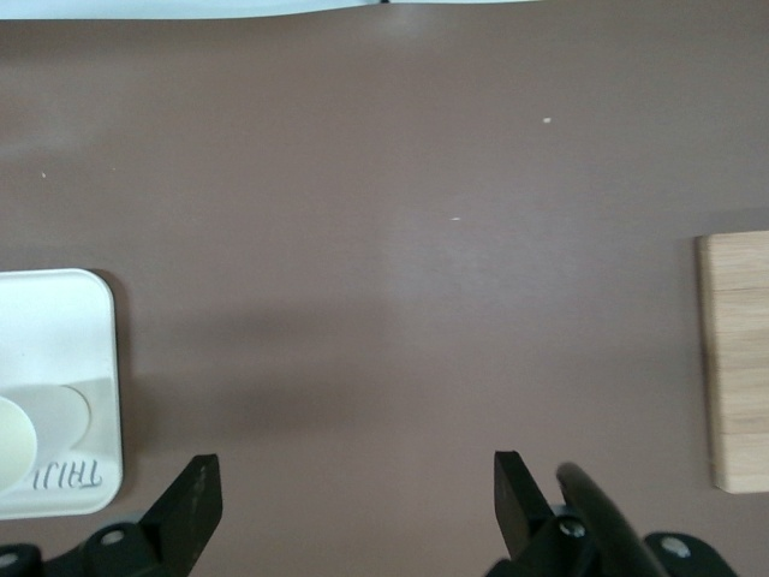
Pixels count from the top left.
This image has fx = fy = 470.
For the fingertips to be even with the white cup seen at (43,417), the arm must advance 19 cm.
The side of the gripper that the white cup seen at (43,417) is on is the left.
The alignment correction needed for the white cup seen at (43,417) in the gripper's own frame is 25 cm to the left and 6 cm down.
